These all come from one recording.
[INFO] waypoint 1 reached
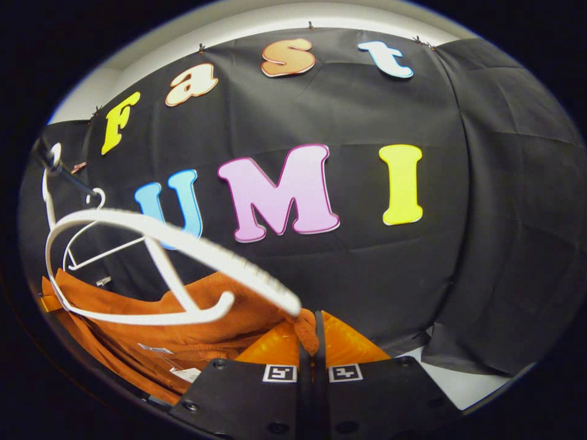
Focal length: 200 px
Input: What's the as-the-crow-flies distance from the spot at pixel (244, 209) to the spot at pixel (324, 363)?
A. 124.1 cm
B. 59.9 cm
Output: B
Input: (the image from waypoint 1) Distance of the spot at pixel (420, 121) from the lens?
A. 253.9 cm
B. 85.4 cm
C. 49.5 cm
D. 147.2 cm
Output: C
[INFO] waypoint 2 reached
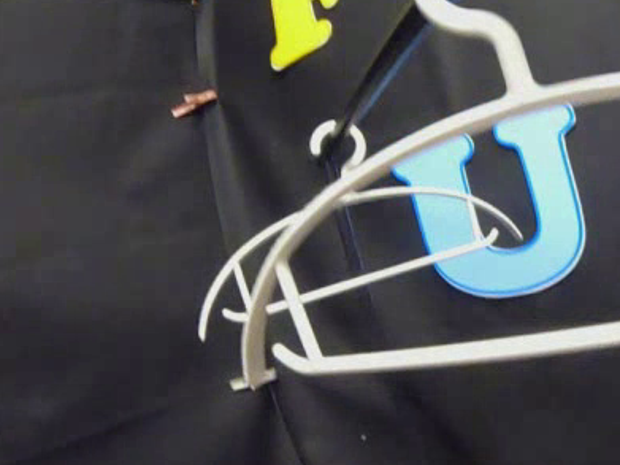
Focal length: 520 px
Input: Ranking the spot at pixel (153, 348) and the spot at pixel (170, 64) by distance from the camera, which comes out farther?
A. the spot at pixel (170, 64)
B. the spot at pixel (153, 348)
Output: A
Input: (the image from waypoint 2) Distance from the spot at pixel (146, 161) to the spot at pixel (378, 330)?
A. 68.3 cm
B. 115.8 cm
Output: A
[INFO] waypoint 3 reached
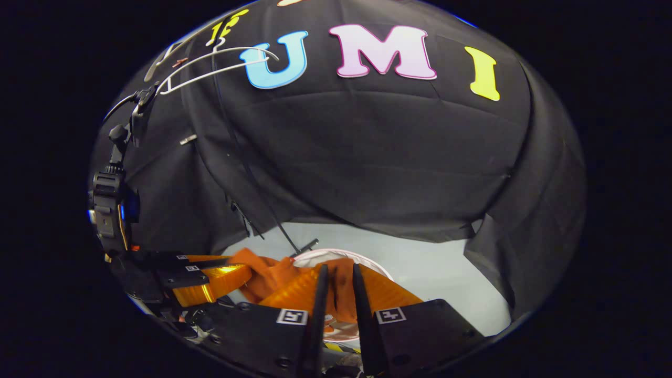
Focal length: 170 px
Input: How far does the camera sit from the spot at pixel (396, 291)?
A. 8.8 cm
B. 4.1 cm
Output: A
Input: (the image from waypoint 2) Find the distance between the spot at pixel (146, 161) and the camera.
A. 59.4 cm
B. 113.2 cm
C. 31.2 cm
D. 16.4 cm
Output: B
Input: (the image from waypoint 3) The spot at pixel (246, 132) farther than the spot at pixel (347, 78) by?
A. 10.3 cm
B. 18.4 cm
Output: B
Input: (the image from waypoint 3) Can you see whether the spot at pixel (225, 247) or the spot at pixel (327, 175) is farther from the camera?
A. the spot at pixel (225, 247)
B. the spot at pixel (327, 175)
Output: A
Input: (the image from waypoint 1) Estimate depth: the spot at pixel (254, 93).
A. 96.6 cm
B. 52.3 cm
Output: B
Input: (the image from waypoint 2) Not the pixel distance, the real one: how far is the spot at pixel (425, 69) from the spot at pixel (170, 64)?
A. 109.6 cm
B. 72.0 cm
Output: B
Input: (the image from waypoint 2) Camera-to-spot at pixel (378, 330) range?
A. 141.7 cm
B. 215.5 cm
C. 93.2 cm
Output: C
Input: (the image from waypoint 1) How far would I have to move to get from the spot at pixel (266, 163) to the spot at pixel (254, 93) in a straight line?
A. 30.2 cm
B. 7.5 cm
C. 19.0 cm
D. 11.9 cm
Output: A
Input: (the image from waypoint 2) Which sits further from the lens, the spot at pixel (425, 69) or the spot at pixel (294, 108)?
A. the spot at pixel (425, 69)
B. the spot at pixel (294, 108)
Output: B
